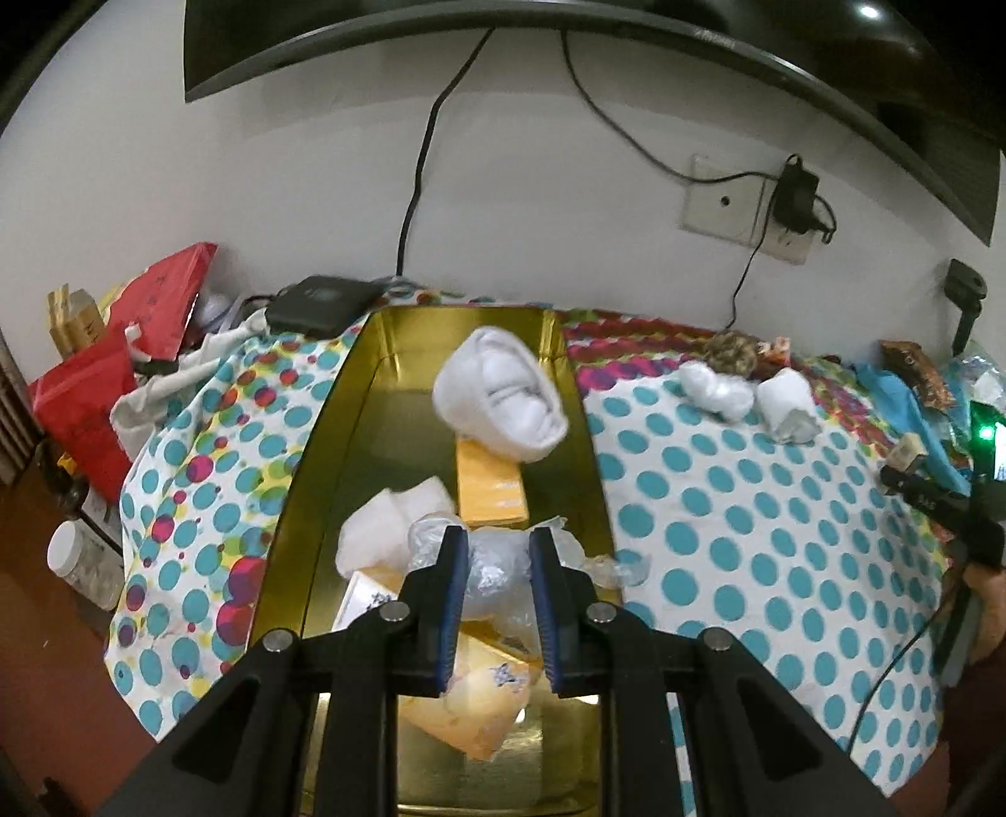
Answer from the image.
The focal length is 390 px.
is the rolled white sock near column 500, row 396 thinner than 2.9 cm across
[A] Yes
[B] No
B

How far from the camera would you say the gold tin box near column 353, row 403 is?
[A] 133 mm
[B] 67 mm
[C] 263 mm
C

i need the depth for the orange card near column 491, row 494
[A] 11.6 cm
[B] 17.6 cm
B

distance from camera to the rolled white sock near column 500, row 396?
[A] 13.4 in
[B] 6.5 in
B

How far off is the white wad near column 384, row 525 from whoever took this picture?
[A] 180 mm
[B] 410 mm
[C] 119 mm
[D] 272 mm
A

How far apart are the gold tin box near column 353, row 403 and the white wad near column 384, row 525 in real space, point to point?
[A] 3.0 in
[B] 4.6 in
B

